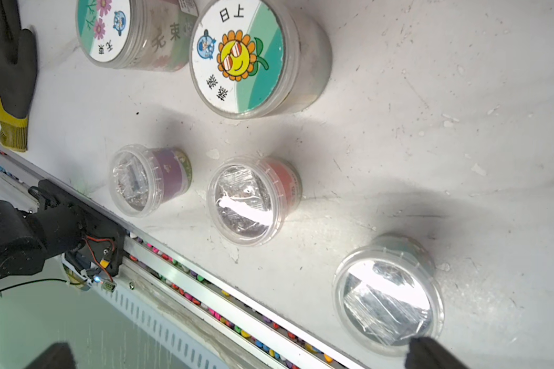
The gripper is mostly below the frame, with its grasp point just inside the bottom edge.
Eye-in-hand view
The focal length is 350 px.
Q: What 3D move, in the hand's own frame, puts the fingertips on the sunflower-label lid seen at (x=239, y=35)? Reply in plain English.
A: 0.1cm left, 5.0cm up and 18.9cm forward in the hand's frame.
